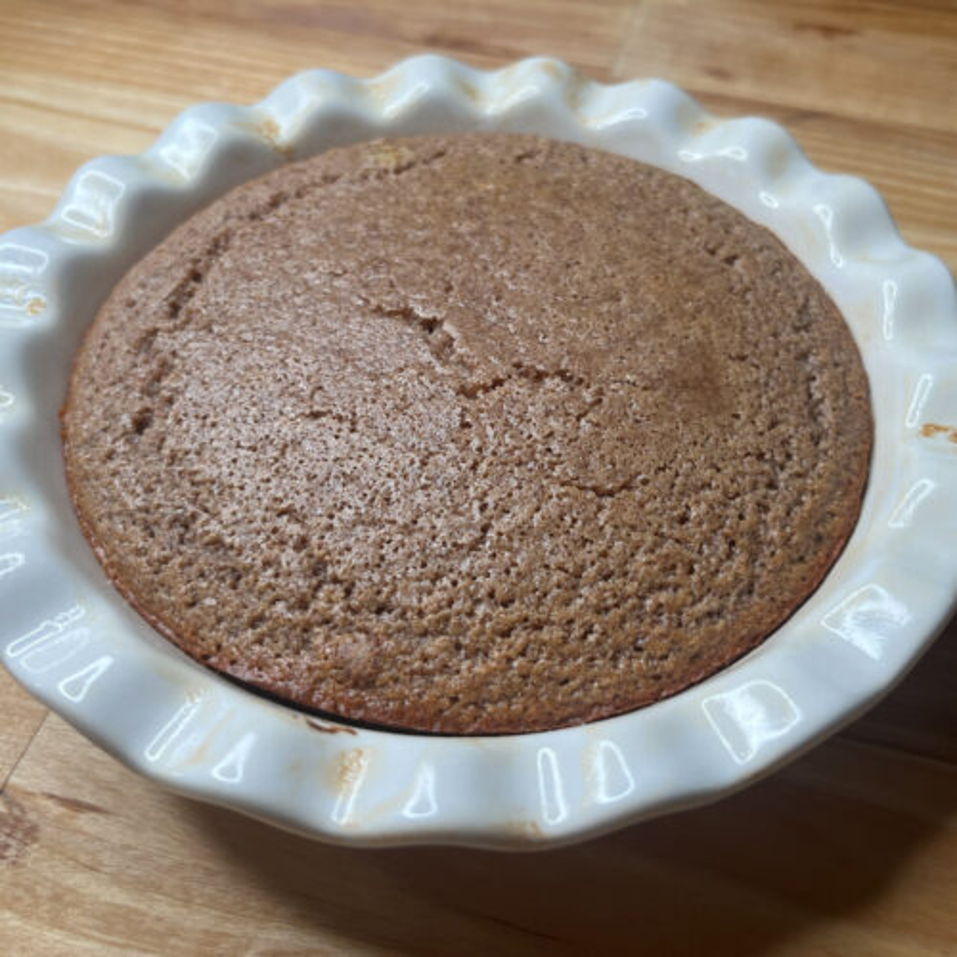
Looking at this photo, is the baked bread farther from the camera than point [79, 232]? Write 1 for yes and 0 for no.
0
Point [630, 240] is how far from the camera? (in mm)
531
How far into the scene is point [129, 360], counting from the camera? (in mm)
511
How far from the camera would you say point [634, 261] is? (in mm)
524
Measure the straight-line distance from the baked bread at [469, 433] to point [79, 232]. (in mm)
159
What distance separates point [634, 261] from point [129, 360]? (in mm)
154
